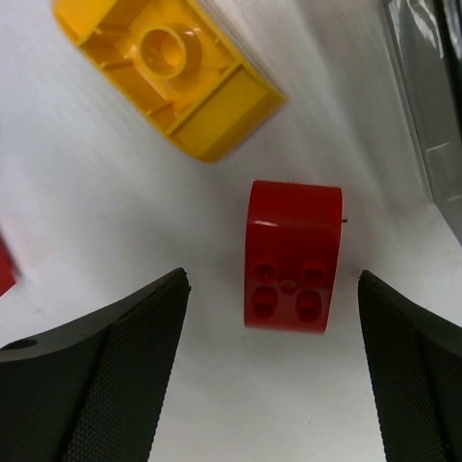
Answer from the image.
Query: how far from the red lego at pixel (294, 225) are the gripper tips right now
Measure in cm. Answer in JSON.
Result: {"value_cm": 3.4}
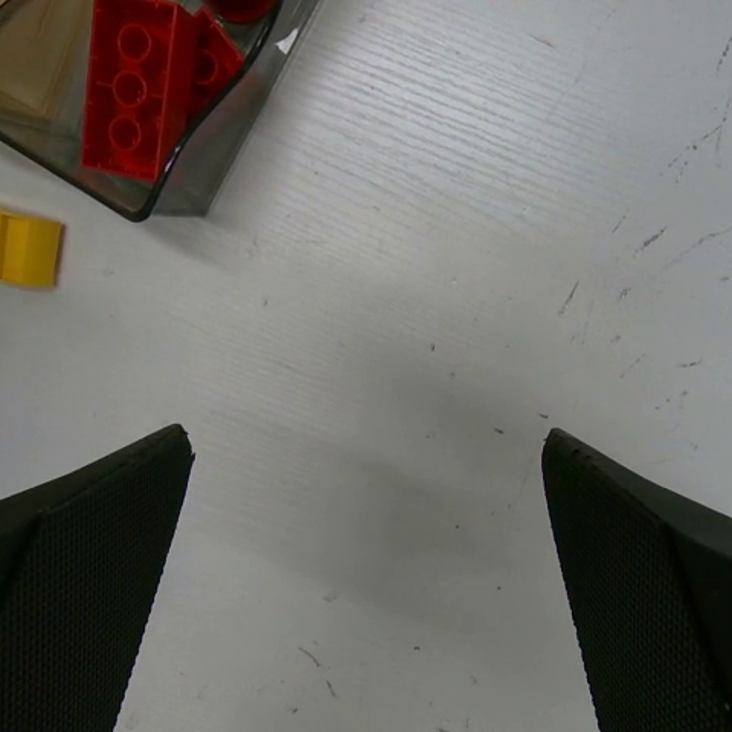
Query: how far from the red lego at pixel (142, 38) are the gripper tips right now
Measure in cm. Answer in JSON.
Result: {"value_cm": 17.8}
